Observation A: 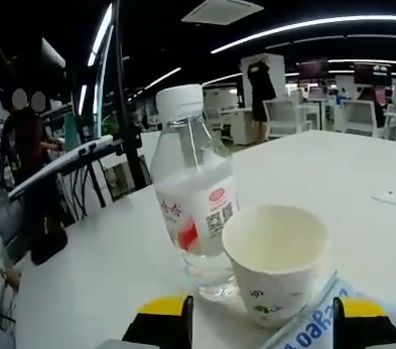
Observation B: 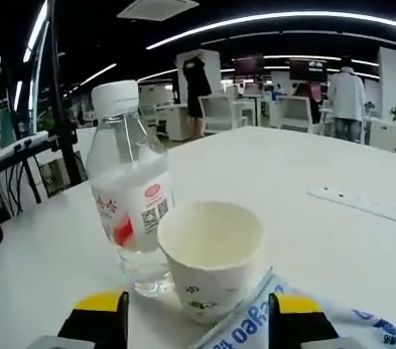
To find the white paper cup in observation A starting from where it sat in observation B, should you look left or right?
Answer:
right
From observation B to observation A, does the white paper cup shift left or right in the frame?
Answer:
right
